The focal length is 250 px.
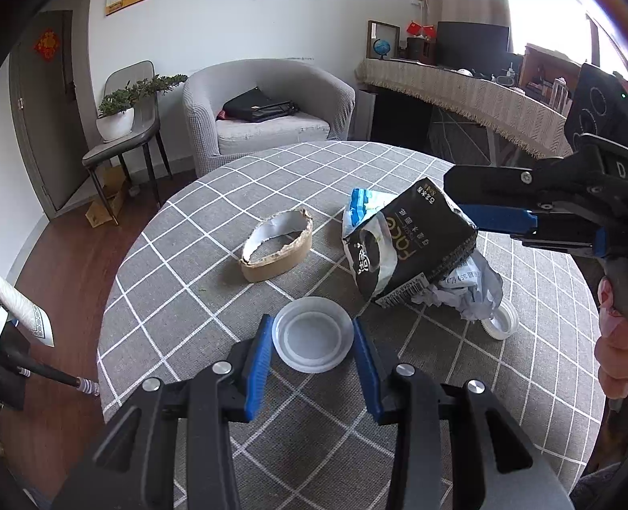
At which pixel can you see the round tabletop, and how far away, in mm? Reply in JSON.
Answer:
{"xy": [394, 183], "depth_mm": 252}

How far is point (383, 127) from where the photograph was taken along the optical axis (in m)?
1.340

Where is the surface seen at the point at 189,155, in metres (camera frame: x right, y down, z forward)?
(-0.791, -0.638, 1.330)

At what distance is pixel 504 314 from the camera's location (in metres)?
0.134

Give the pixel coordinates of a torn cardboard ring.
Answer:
(277, 251)

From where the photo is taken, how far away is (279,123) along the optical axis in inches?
36.24

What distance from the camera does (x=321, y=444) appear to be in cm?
8.6

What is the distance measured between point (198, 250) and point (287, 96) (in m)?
1.222

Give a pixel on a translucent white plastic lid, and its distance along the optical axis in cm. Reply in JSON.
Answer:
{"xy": [313, 334], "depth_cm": 12.3}

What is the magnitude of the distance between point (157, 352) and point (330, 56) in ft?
5.528

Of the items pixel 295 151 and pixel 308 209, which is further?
pixel 295 151

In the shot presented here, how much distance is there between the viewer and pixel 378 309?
0.460 feet

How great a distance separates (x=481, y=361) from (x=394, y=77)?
4.610 ft

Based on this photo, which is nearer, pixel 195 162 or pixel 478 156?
pixel 195 162

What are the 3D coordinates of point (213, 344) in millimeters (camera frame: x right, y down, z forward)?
(-55, 48, 119)

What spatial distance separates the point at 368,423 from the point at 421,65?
1.302 metres

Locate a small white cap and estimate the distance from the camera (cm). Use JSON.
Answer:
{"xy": [500, 321], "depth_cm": 12.9}

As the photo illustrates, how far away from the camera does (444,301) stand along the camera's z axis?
4.74 inches

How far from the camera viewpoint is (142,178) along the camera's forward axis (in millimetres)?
1301

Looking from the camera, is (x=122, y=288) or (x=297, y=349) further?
(x=122, y=288)

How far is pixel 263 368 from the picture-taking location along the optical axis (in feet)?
0.294
